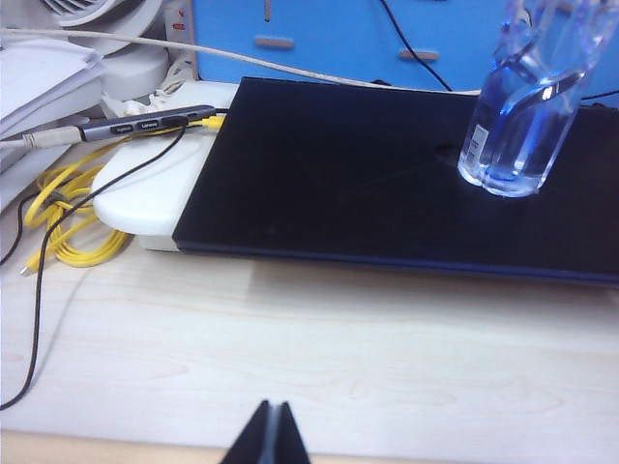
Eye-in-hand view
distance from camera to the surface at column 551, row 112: 251 millimetres
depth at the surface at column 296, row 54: 481 millimetres
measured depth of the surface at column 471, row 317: 325 millimetres
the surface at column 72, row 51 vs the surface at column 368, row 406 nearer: The surface at column 368, row 406
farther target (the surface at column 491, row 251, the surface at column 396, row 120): The surface at column 396, row 120
